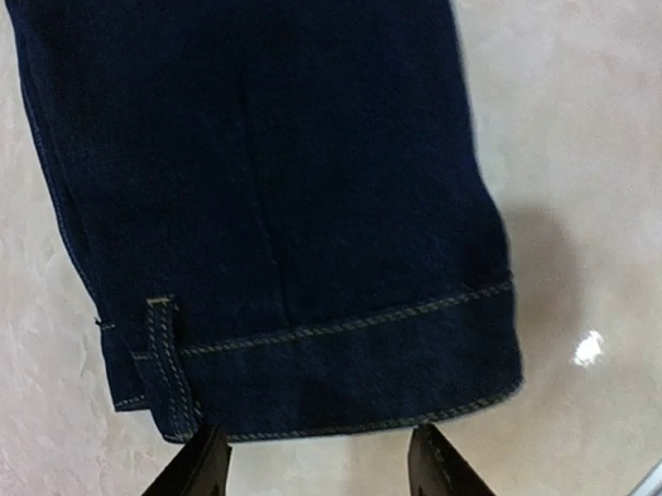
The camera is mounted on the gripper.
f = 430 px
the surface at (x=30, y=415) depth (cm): 22.9
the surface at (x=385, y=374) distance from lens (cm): 13.5
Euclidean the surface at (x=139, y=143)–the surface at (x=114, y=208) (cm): 3.0
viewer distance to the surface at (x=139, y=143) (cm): 16.4
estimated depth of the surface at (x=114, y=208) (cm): 16.7
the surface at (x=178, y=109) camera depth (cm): 15.9
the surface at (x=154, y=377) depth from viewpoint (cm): 15.5
